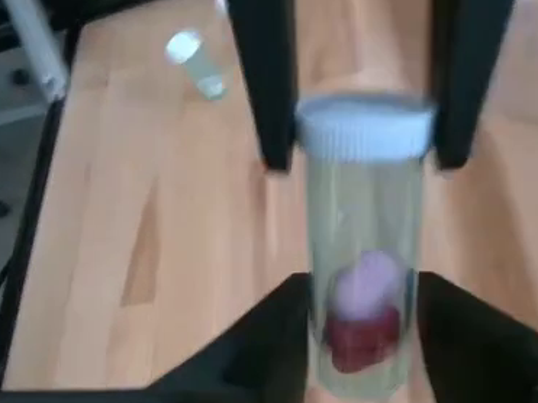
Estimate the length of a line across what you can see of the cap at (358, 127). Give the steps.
True size ~ 2.3 cm
Edge pixels: (299, 127), (431, 127)
Size in the image = 431 - 299 = 132 px
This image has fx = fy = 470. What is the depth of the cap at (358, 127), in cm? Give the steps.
Distance = focal length * true size / size in the image = 470 * 2.3 / 132 = 8.2 cm
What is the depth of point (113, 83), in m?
0.480
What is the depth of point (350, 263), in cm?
9.2
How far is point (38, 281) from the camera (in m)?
0.397
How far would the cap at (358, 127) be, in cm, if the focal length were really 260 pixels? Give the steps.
Distance = focal length * true size / size in the image = 260 * 2.3 / 132 = 4.5 cm
